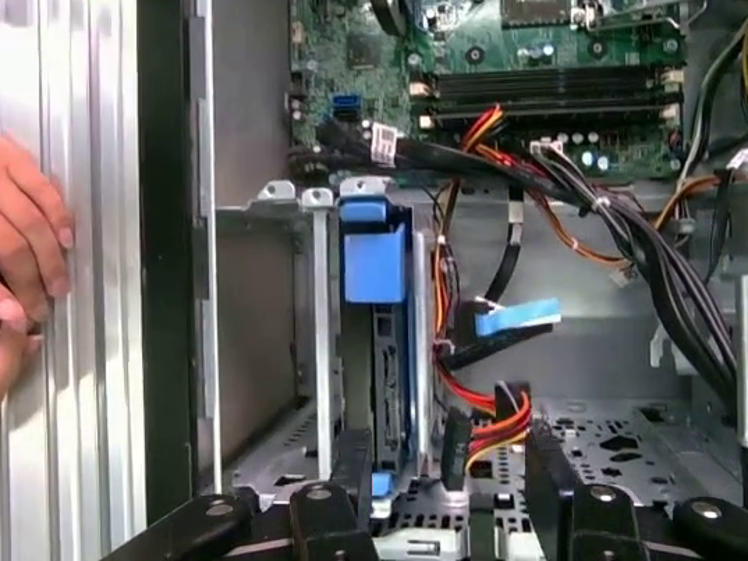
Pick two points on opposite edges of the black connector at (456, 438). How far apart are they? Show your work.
Physical size ≈ 2.7 cm
Opposite edges: (450, 491), (460, 409)
Size in the image = √((460 − 450)² + (491 − 409)²) = 83 px
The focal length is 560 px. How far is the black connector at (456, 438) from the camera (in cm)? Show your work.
Depth = focal length × physical size ÷ size in the image = 560 × 2.7 ÷ 83 = 18.2 cm
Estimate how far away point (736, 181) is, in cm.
25.8
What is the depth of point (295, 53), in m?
0.357
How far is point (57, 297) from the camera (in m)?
0.399
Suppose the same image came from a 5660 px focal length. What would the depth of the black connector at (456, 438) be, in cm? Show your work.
Depth = focal length × physical size ÷ size in the image = 5660 × 2.7 ÷ 83 = 184.1 cm
